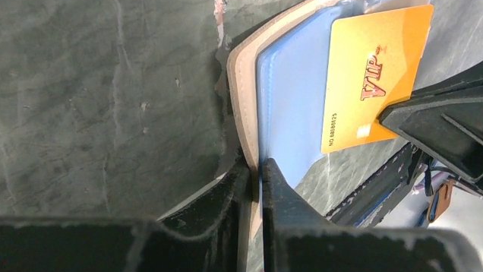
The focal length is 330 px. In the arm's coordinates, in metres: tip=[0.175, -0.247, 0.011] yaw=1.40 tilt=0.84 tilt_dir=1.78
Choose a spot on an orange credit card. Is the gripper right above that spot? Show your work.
Orange credit card: pixel (377, 40)
Spot straight below the gripper: (244, 154)
Gap right in the image ≈ 0.071 m
Gap up in the image ≈ 0.042 m
Image right, in the arm's axes = (cos(yaw), sin(yaw)) = (cos(1.40), sin(1.40)) = (0.170, 0.985)
Image up, in the arm's axes = (-sin(yaw), cos(yaw)) = (-0.985, 0.170)
Move = gap right * image right + gap up * image up = 0.071 * (0.170, 0.985) + 0.042 * (-0.985, 0.170) = (-0.029, 0.077) m
Target = tip + move = (0.175, -0.247) + (-0.029, 0.077) = (0.146, -0.170) m
Length of the move = sqrt((-0.029)^2 + 0.077^2) = 0.082 m
Lined up (within 0.02 m)? 0.082 >= 0.02, so no
